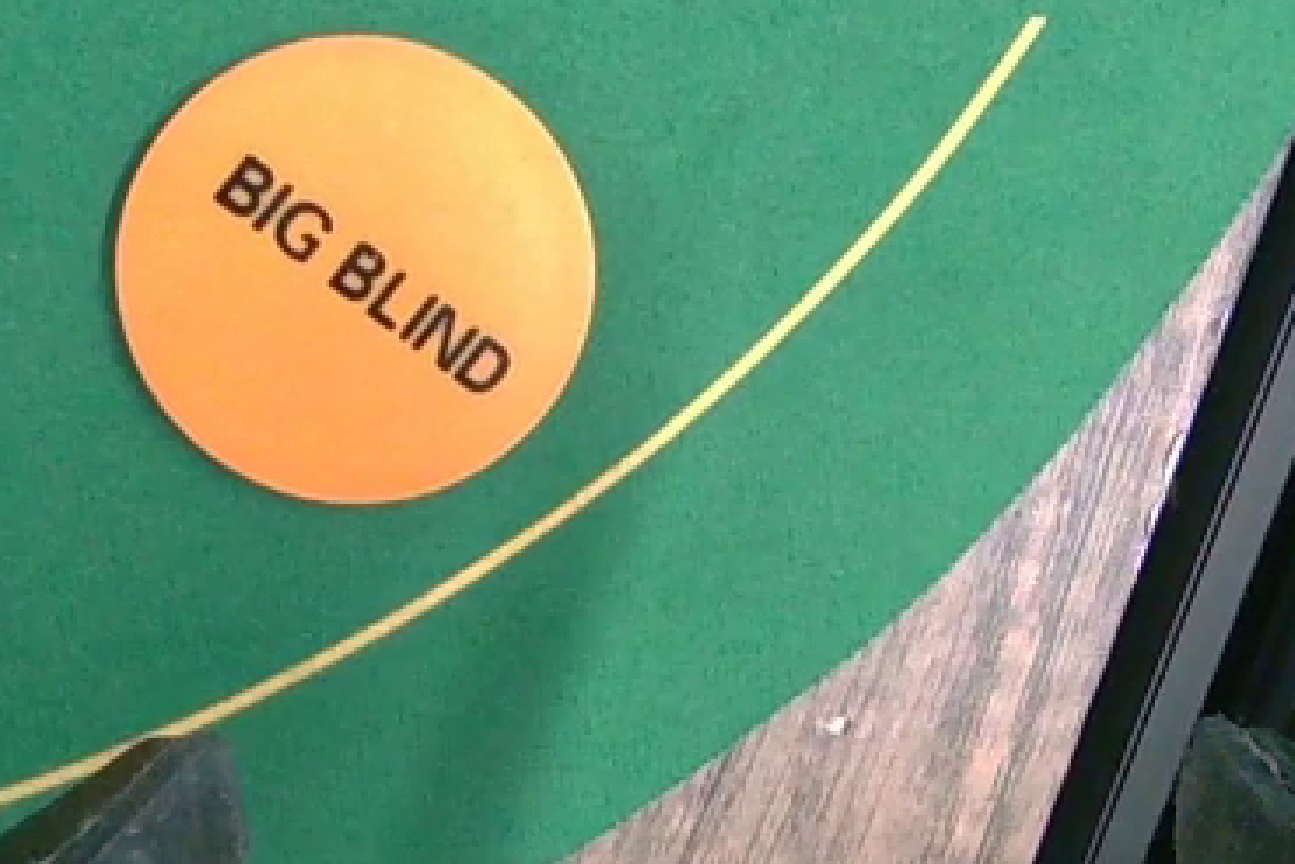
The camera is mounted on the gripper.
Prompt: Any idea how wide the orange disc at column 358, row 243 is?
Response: approximately 4.8 centimetres

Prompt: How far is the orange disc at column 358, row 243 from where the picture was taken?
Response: approximately 14.2 centimetres

